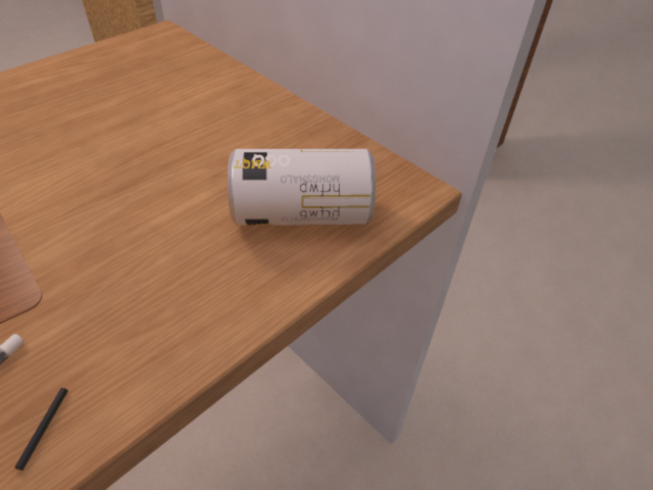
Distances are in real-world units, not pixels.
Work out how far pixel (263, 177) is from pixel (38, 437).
23.7cm
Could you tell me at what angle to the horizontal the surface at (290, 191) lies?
56 deg
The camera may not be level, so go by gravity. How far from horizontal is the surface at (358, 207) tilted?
82 deg
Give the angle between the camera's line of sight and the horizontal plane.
47 deg
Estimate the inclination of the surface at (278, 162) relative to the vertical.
79 deg
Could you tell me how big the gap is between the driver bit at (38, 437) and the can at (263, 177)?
17.5cm
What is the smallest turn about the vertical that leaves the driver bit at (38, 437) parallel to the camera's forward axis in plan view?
8 deg
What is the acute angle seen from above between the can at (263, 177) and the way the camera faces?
85 deg
